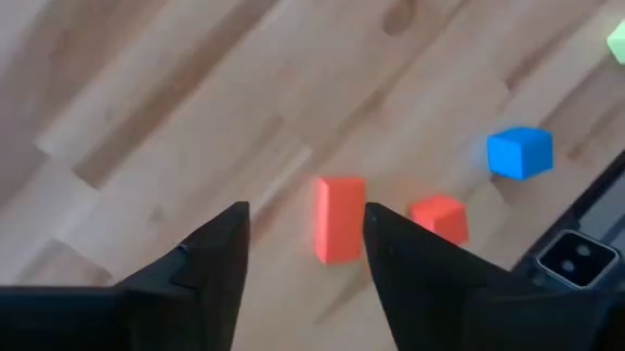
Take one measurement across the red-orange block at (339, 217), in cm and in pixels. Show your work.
Physical size ≈ 6.4 cm
Opposite edges: (338, 263), (340, 177)
Apparent size = √((340 − 338)² + (263 − 177)²) = 86 px
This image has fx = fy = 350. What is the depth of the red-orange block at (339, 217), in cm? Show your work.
Depth = focal length × physical size / apparent size = 350 × 6.4 / 86 = 26.0 cm
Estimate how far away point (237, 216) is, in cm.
9.4
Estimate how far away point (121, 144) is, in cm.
21.1
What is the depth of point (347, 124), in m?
0.247
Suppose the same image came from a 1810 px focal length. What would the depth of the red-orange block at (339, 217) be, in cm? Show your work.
Depth = focal length × physical size / apparent size = 1810 × 6.4 / 86 = 134.7 cm
